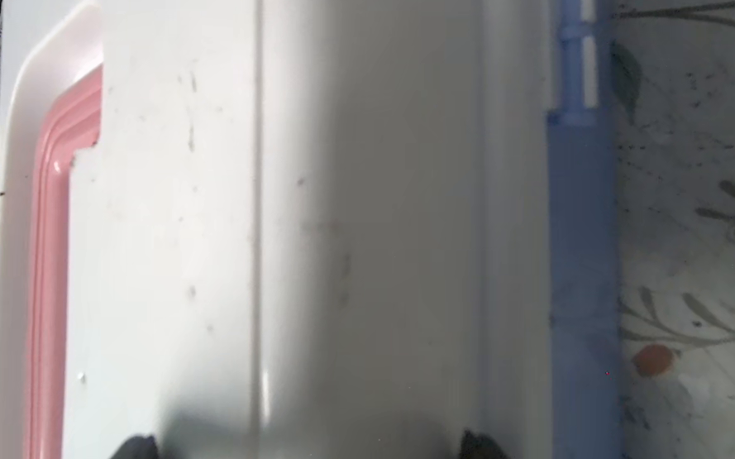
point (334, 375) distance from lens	0.076 meters.
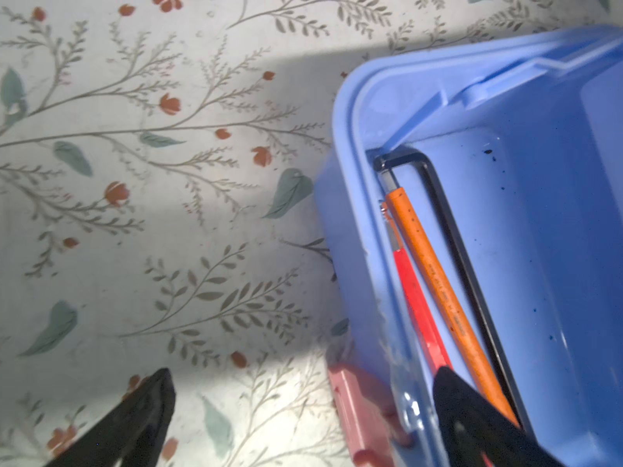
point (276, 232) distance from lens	0.149 meters.
